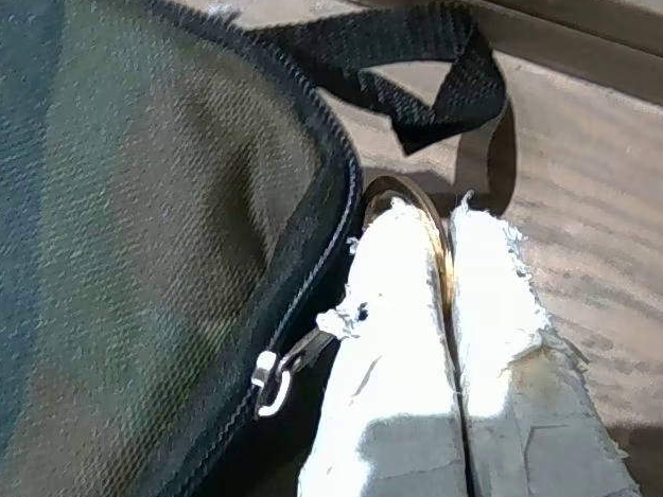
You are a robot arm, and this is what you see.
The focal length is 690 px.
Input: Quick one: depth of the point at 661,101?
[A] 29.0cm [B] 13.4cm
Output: [A] 29.0cm
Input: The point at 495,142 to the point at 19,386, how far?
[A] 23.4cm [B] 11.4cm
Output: [A] 23.4cm
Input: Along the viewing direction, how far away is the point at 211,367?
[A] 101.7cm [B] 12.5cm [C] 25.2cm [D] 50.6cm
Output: [B] 12.5cm
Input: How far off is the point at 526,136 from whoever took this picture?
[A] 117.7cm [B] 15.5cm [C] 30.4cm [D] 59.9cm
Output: [C] 30.4cm
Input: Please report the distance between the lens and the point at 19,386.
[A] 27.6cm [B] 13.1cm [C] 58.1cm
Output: [B] 13.1cm
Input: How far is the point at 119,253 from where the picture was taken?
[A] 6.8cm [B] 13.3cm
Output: [B] 13.3cm
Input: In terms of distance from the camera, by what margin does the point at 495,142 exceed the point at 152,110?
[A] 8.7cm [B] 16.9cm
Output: [B] 16.9cm
